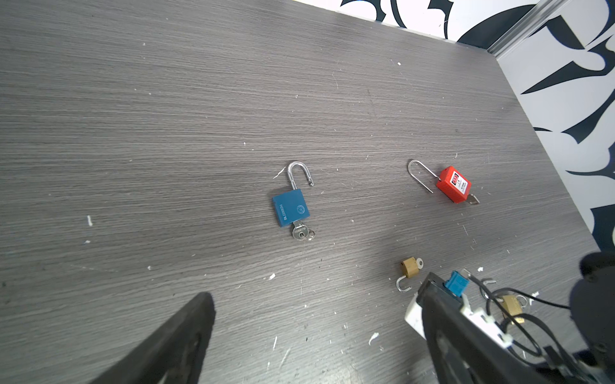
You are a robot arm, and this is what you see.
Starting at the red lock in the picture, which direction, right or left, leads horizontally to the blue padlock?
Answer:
left
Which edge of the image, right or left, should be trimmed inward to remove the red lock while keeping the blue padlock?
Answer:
right
